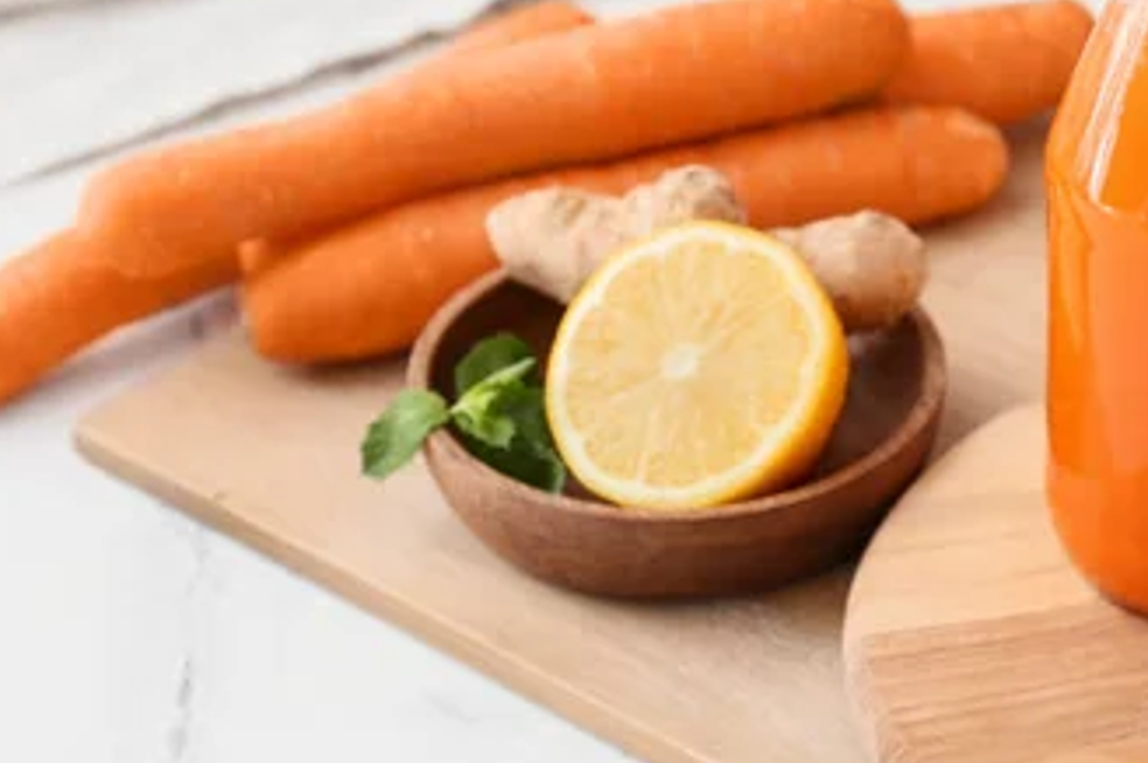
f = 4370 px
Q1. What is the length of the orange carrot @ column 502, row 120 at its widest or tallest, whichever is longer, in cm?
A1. 18.9

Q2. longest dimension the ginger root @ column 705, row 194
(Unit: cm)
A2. 9.2

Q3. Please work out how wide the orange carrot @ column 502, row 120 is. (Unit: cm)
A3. 2.6

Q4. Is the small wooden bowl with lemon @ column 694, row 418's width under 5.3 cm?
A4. no

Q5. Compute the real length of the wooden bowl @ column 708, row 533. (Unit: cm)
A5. 9.6

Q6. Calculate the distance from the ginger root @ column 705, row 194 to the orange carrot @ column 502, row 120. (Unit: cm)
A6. 8.1

